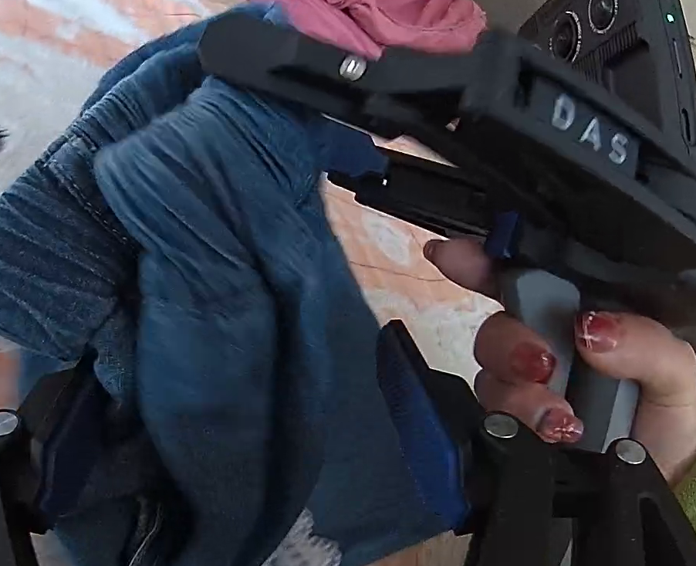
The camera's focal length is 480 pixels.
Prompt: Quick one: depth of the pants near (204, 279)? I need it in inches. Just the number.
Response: 4.1

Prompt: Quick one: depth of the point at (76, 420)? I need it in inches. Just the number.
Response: 3.2

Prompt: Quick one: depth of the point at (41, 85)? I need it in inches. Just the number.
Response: 9.7

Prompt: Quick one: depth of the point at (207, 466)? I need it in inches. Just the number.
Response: 4.6

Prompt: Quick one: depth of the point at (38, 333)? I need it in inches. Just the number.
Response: 3.9

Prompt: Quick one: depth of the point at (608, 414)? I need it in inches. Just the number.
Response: 5.2

